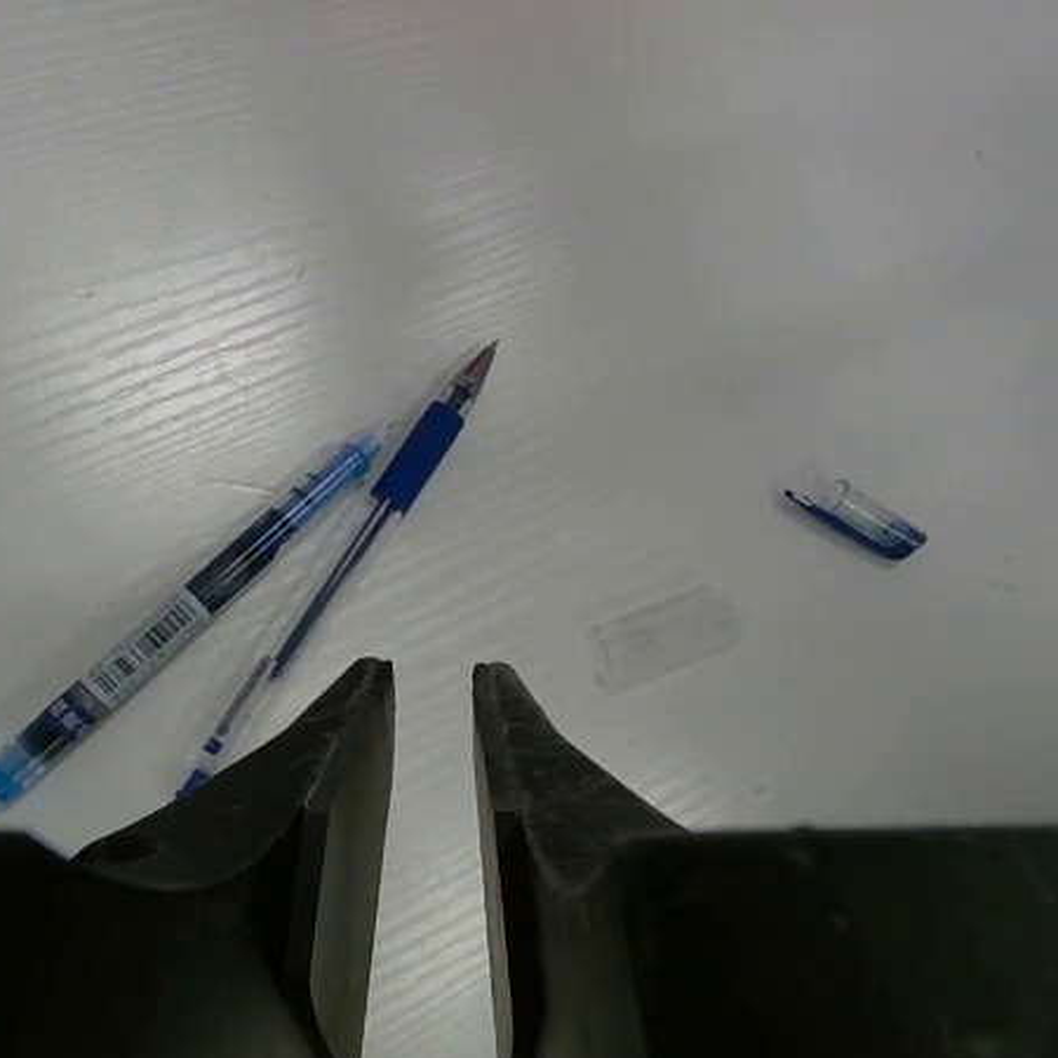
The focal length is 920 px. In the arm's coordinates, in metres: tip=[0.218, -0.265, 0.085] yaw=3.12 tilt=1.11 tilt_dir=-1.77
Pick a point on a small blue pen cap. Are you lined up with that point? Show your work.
Small blue pen cap: pixel (859, 520)
Going straight down, the gripper lands at: (339, 701)
Offset right in the image ≈ 0.154 m
Offset up in the image ≈ 0.053 m
Image right, in the arm's axes = (cos(yaw), sin(yaw)) = (cos(3.12), sin(3.12)) = (-1.000, 0.022)
Image up, in the arm's axes = (-sin(yaw), cos(yaw)) = (-0.022, -1.000)
Move = offset right * image right + offset up * image up = 0.154 * (-1.000, 0.022) + 0.053 * (-0.022, -1.000) = (-0.155, -0.050) m
New position = tip + move = (0.218, -0.265) + (-0.155, -0.050) = (0.063, -0.315) m
Distance to move = sqrt((-0.155)^2 + (-0.050)^2) = 0.163 m
Lined up (within 0.02 m)? 0.163 >= 0.02, so no
